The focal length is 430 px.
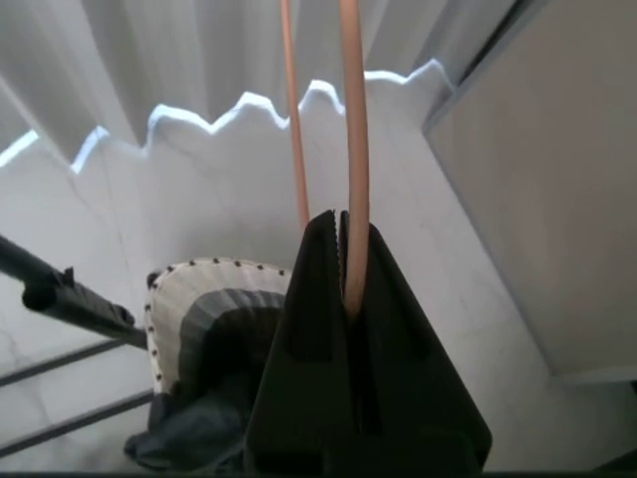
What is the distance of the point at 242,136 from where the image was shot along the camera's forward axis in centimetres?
118.6

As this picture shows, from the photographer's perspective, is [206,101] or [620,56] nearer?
[620,56]

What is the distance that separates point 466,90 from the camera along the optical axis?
1.133 meters

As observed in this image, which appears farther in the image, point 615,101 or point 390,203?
point 390,203

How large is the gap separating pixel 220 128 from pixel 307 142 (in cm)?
24.6

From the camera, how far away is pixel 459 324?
1132 millimetres

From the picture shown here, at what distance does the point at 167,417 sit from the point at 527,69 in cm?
98.8

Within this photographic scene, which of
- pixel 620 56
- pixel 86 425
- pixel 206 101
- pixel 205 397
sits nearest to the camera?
pixel 205 397

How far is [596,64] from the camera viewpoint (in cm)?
82.8

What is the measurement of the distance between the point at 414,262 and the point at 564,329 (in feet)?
1.287

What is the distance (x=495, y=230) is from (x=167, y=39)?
930 mm

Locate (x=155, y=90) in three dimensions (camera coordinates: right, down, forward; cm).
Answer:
(-39.3, -35.7, 101.6)

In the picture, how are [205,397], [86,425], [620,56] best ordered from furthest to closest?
[86,425]
[620,56]
[205,397]

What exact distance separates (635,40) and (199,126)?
97.3 cm

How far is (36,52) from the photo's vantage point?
0.785 m

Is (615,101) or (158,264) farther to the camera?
(158,264)

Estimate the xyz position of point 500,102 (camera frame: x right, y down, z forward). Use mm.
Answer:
(441, -329, 1049)

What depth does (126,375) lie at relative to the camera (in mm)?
963

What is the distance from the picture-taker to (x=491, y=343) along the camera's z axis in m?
1.134

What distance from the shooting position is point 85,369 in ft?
3.112

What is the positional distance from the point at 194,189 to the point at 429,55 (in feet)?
2.630

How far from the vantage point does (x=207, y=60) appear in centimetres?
94.2

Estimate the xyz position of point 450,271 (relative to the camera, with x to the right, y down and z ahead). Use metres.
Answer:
(0.356, 0.088, 1.171)
